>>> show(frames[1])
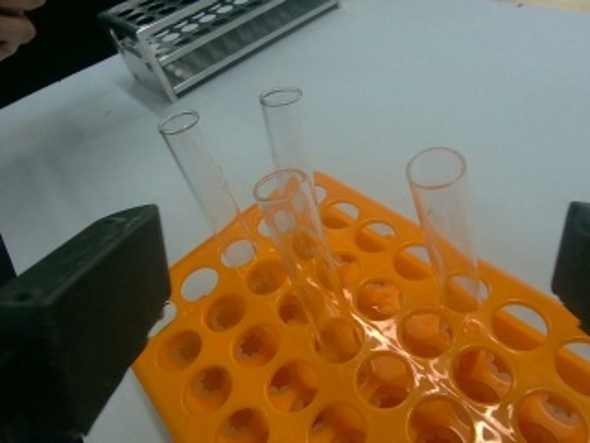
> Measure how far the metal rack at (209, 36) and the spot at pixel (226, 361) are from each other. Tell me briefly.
Best guess: 35.2 cm.
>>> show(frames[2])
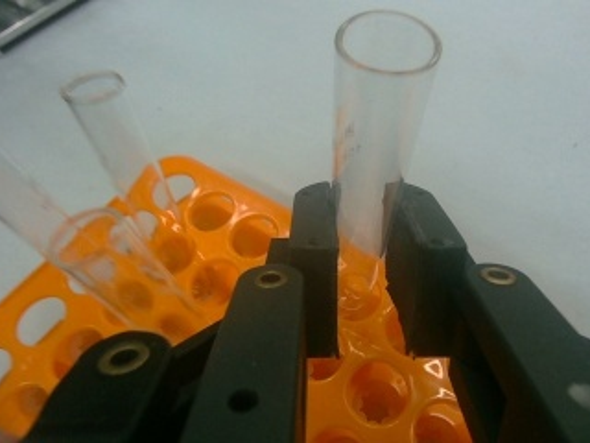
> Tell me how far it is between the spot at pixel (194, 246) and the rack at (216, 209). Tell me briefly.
Around 1.9 cm.
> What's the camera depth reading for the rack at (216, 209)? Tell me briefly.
The rack at (216, 209) sits about 16.7 cm away.
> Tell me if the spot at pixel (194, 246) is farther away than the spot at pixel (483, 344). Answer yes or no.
yes
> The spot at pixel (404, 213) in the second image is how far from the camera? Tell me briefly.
It's 8.7 cm away.
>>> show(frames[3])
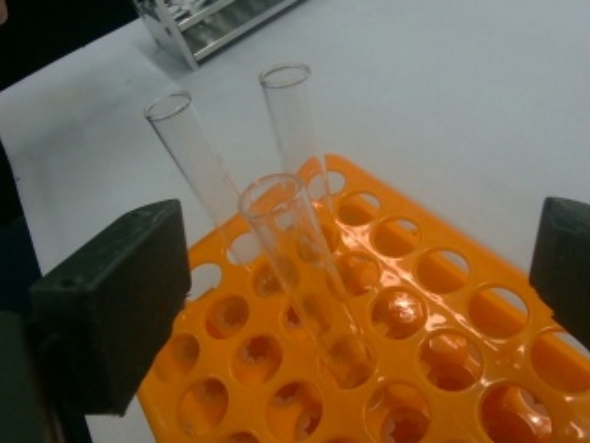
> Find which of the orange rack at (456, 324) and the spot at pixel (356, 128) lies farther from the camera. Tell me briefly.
The farther one is the spot at pixel (356, 128).
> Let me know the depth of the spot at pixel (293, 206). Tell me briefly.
Maybe 8.9 cm.
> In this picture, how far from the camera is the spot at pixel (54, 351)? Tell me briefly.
Approximately 6.4 cm.
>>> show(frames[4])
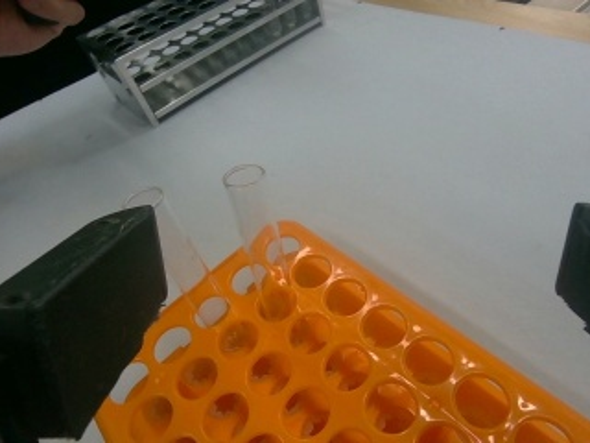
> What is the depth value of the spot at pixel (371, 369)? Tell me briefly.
15.2 cm from the camera.
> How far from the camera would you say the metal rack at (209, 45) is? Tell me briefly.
Roughly 41.3 cm.
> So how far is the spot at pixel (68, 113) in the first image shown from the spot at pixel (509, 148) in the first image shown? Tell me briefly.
Around 44.4 cm.
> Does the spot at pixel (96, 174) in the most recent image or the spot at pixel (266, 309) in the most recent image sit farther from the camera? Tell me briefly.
It's the spot at pixel (96, 174) in the most recent image.
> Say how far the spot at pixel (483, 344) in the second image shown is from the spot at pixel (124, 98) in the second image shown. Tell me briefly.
Roughly 10.2 cm in a straight line.
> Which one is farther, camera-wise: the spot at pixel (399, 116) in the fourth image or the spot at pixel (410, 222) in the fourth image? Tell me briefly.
I think the spot at pixel (399, 116) in the fourth image.
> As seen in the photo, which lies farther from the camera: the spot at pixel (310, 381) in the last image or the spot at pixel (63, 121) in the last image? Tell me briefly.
It would be the spot at pixel (63, 121) in the last image.
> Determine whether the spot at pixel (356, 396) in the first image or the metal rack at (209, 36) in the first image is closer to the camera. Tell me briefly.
Looks like the spot at pixel (356, 396) in the first image.
